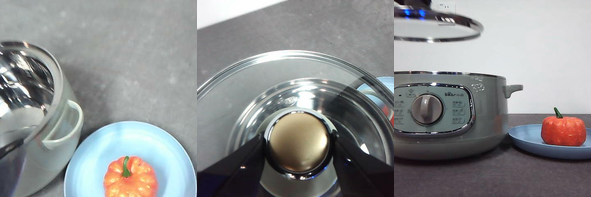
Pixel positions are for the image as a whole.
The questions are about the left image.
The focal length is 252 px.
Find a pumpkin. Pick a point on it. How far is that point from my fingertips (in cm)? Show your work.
Where the fingertips would meet: pixel (114, 145), depth ≈ 13.4 cm
Pumpkin: pixel (130, 184), depth ≈ 34.5 cm
Forward = object depth - fingertip depth = 34.5 - 13.4 = 21.1 cm
Right of the fingertips ≈ 2.2 cm
Down from the fingertips ≈ 9.4 cm
Total distance = √(forward² + right² + down²) = √(21.1² + 2.2² + 9.4²) = 23.2 cm
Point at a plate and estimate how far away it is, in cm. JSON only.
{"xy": [166, 159], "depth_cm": 41.4}
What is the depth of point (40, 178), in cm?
36.8
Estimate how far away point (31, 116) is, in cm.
48.8
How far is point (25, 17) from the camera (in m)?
0.70
